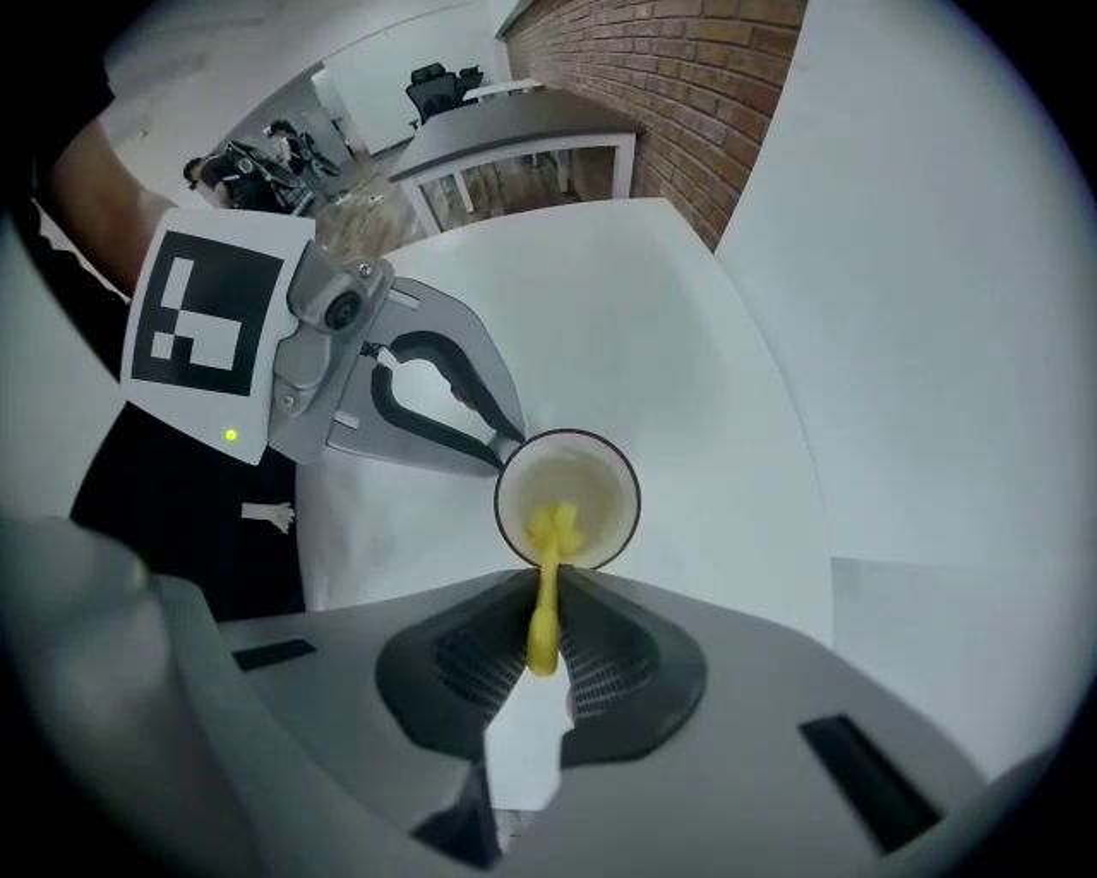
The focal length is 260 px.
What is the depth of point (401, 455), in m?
0.121
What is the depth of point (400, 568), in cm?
22.3
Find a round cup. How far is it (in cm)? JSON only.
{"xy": [580, 467], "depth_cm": 14.5}
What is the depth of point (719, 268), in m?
0.274
